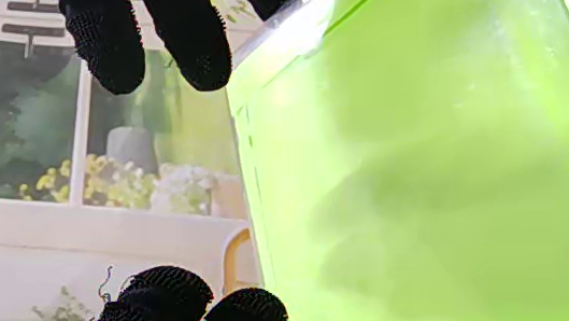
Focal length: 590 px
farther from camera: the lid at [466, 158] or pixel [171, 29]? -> pixel [171, 29]
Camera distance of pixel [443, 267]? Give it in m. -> roughly 0.127 metres
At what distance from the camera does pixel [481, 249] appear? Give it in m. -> roughly 0.121 metres
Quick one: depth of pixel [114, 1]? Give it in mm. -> roughly 166 millimetres
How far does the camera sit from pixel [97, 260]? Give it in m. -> roughly 0.504 metres
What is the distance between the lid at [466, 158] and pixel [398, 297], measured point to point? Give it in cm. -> roughly 3.2 centimetres
